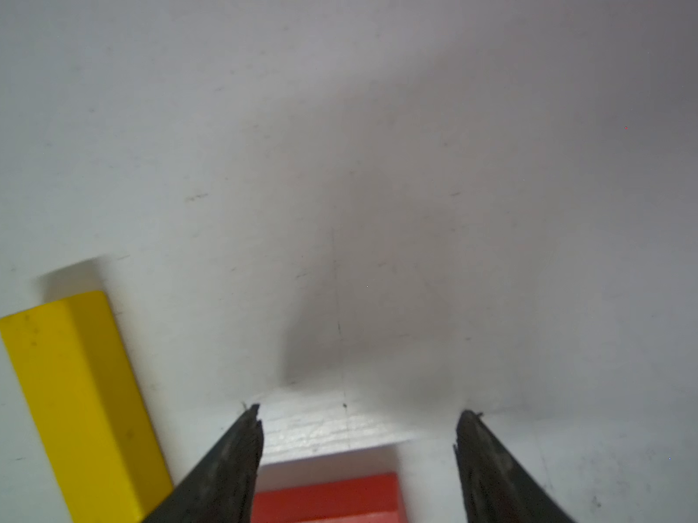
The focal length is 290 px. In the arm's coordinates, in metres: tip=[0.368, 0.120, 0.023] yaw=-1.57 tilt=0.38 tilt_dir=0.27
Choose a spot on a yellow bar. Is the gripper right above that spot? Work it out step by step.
Yellow bar: at (60, 338)
Going straight down, the gripper lands at: (367, 403)
Offset right in the picture ≈ -0.105 m
Offset up in the picture ≈ 0.024 m
Picture right, in the arm's axes = (cos(yaw), sin(yaw)) = (cos(-1.57), sin(-1.57)) = (0.001, -1.000)
Picture up, in the arm's axes = (-sin(yaw), cos(yaw)) = (1.000, 0.001)
Move = offset right × picture right + offset up × picture up = -0.105 × (0.001, -1.000) + 0.024 × (1.000, 0.001) = (0.024, 0.105) m
New position = tip + move = (0.368, 0.120) + (0.024, 0.105) = (0.392, 0.225) m
Length of the move = √(0.024² + 0.105²) = 0.108 m
Lined up (within 0.02 m)? 0.108 ≥ 0.02, so no
